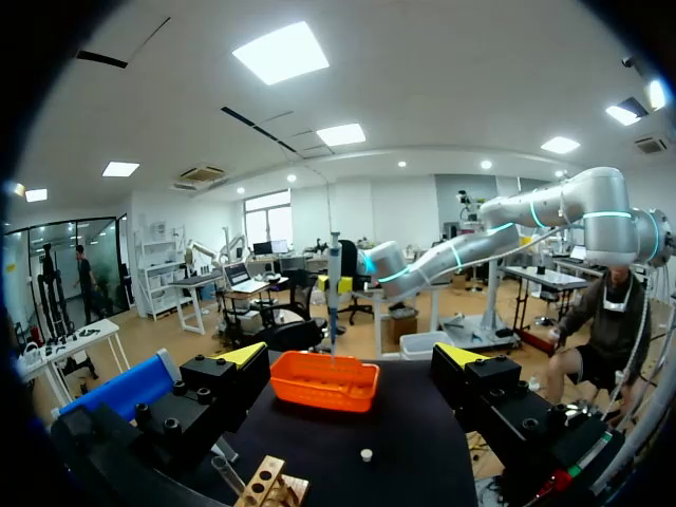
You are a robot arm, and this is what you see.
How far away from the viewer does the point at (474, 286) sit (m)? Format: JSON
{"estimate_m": 3.98}
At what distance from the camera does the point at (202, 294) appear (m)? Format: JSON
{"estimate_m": 4.24}
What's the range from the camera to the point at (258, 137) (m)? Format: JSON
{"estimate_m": 2.51}
